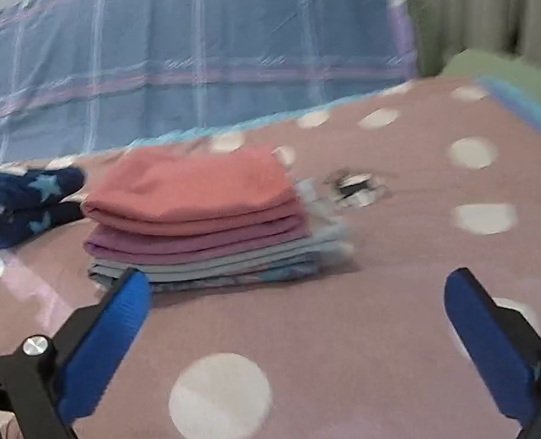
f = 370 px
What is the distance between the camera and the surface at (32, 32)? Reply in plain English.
Seen from the camera, the surface at (32, 32) lies at a depth of 837 millimetres.
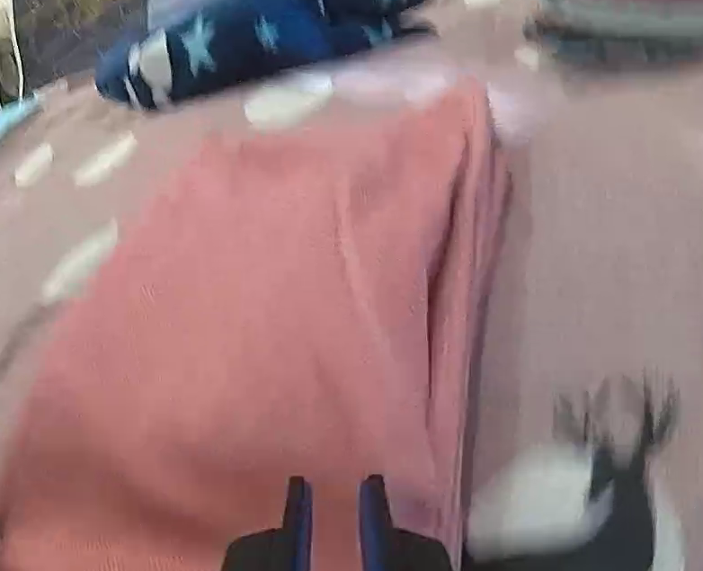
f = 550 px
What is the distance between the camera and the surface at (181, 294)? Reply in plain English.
Seen from the camera, the surface at (181, 294) lies at a depth of 215 millimetres.
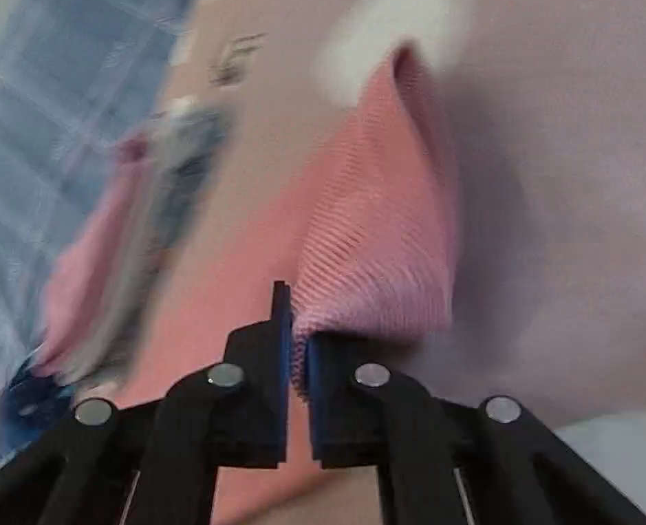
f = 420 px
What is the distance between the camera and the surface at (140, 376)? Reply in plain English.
Seen from the camera, the surface at (140, 376) lies at a depth of 281 millimetres.
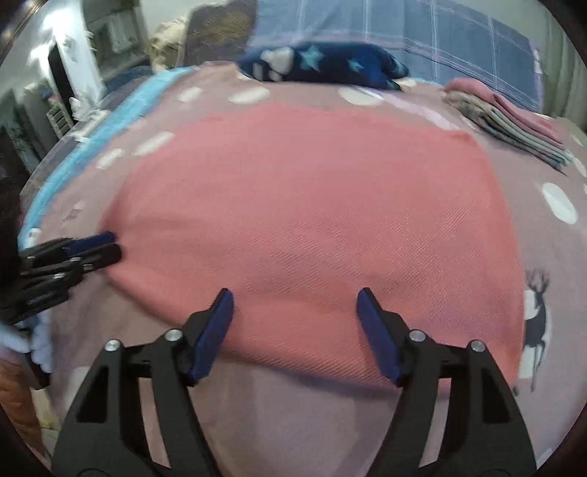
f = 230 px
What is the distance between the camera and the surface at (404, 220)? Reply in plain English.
Seen from the camera, the surface at (404, 220) lies at a depth of 154 millimetres.
